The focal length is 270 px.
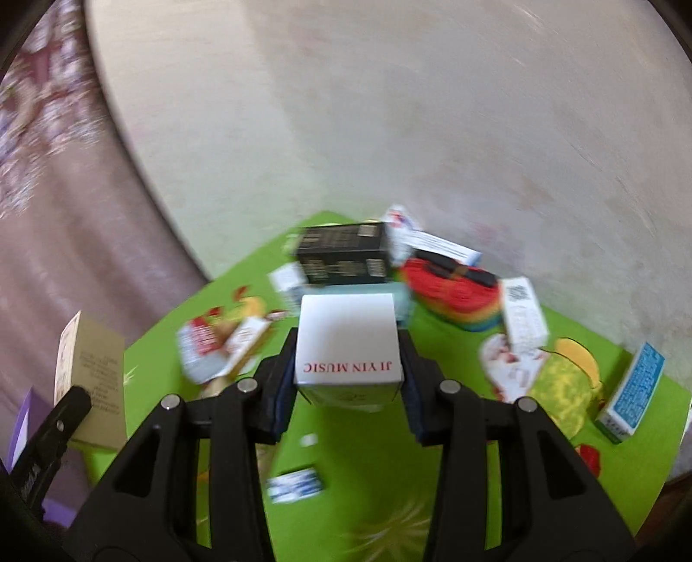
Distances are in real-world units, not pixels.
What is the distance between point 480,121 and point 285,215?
0.367 metres

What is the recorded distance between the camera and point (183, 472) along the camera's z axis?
4.6 cm

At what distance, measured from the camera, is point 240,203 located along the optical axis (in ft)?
1.307

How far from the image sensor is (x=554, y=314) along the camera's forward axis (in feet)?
0.594

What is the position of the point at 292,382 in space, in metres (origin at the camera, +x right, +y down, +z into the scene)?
(-0.020, 0.040, 0.091)

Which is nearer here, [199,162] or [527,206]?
[527,206]

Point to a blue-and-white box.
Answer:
(634, 394)

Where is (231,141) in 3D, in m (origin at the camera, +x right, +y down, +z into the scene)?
(-0.180, -0.206, 0.347)

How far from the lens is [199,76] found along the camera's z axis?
0.875 feet

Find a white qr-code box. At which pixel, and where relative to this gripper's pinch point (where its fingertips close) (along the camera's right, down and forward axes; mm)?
(523,314), offset (141, -4, 49)

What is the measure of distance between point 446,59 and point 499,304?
0.191m

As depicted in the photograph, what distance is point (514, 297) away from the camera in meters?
0.193

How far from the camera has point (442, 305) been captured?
0.192 metres

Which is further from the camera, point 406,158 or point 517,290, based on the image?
point 406,158

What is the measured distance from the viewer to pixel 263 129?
36.7 centimetres

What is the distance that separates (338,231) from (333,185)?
0.571 feet

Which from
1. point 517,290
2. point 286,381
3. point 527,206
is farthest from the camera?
point 517,290

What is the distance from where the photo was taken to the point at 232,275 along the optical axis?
403 millimetres

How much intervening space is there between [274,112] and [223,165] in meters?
0.120
